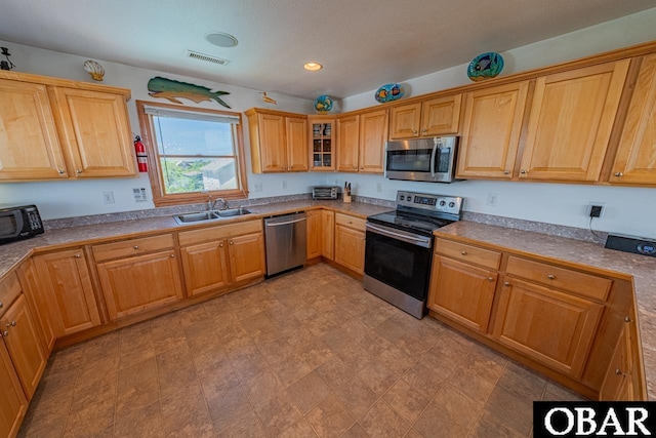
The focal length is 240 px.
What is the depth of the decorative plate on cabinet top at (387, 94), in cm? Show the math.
Edge pixels: (374, 95), (404, 90)
True size ~ 36.5 cm
Apparent size = sqrt((404 - 374)**2 + (95 - 90)**2) = 30 px
Distance = focal length * true size / apparent size = 240 * 36.5 / 30 = 292.0 cm
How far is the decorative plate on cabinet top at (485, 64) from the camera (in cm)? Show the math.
Edge pixels: (467, 67), (504, 67)
True size ~ 30.9 cm
Apparent size = 504 - 467 = 37 px
Distance = focal length * true size / apparent size = 240 * 30.9 / 37 = 200.4 cm
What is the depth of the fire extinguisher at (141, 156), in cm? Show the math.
Edge pixels: (137, 135), (144, 172)
True size ~ 39.2 cm
Apparent size = sqrt((144 - 137)**2 + (172 - 135)**2) = 38 px
Distance = focal length * true size / apparent size = 240 * 39.2 / 38 = 247.6 cm
